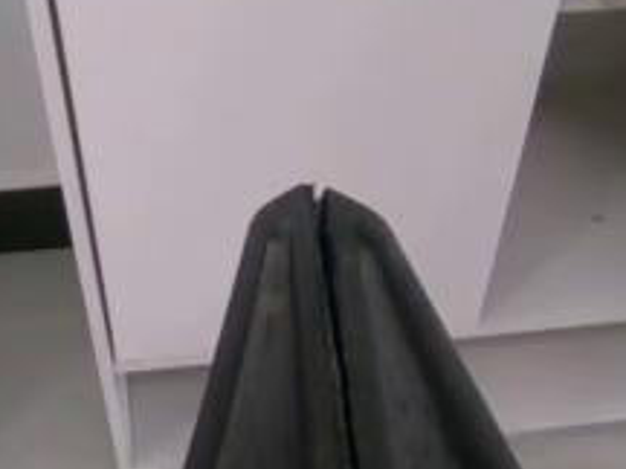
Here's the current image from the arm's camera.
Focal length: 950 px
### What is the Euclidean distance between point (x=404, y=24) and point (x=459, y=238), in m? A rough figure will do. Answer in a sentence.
A straight line from point (x=404, y=24) to point (x=459, y=238) would be 0.16 m long.

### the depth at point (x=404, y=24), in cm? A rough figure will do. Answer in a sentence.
Relative to the camera, point (x=404, y=24) sits at a depth of 48 cm.

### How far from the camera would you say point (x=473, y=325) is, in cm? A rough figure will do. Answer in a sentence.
The depth of point (x=473, y=325) is 65 cm.

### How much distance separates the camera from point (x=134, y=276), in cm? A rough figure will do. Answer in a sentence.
The camera sees point (x=134, y=276) at a depth of 57 cm.

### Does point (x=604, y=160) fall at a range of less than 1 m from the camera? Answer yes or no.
Yes

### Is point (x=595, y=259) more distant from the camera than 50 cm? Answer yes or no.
Yes

